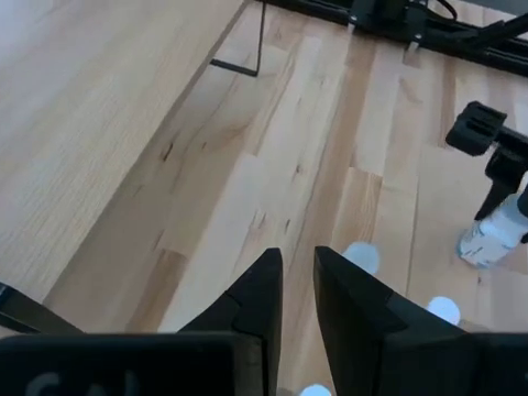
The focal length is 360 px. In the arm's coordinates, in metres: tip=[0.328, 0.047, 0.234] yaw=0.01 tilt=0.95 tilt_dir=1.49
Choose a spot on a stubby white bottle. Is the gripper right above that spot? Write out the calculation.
Stubby white bottle: at (492, 238)
Going straight down, the gripper lands at: (244, 379)
Error right in the picture ≈ 0.226 m
Error up in the picture ≈ 0.114 m
Picture right, in the arm's axes = (cos(yaw), sin(yaw)) = (cos(0.01), sin(0.01)) = (1.000, 0.010)
Picture up, in the arm's axes = (-sin(yaw), cos(yaw)) = (-0.010, 1.000)
Move = error right × picture right + error up × picture up = 0.226 × (1.000, 0.010) + 0.114 × (-0.010, 1.000) = (0.225, 0.116) m
Target = tip + move = (0.328, 0.047) + (0.225, 0.116) = (0.553, 0.163) m
Length of the move = √(0.225² + 0.116²) = 0.253 m
Lined up (within 0.02 m)? 0.253 ≥ 0.02, so no
